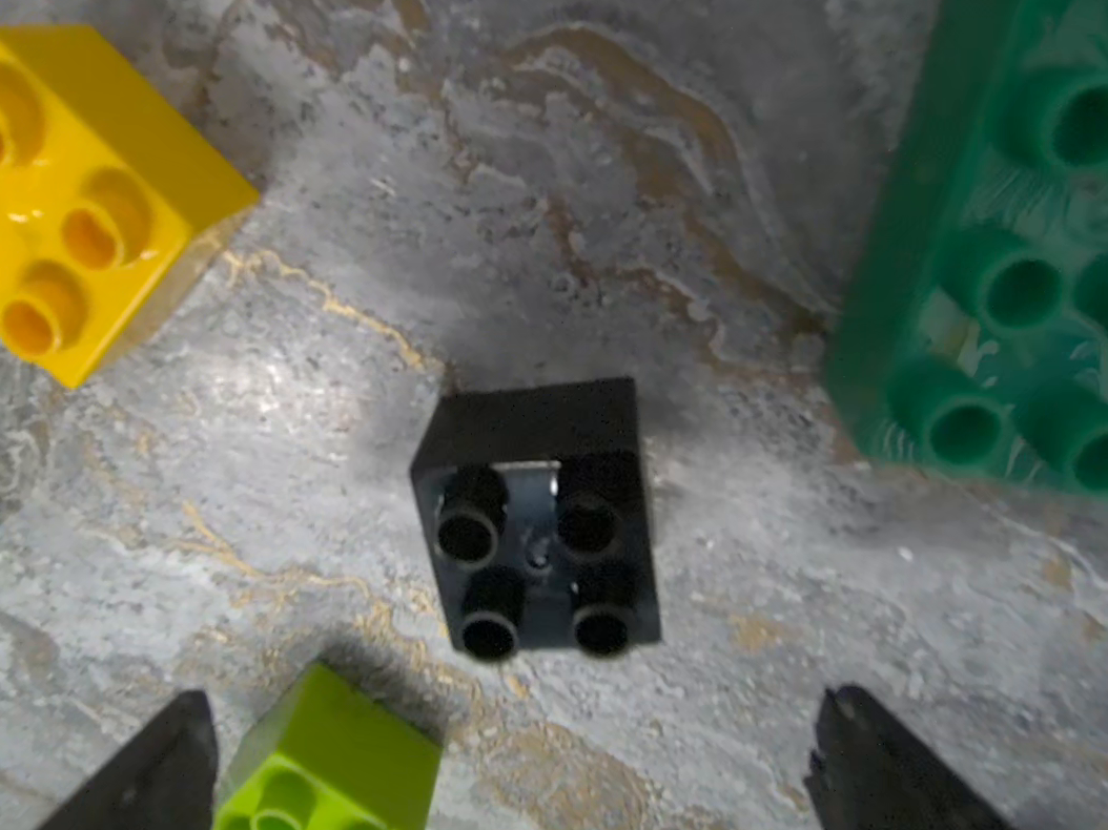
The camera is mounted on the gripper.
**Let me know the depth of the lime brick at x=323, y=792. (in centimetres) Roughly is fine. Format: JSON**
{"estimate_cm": 12}

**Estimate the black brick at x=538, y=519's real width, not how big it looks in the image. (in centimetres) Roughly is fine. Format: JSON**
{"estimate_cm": 3}

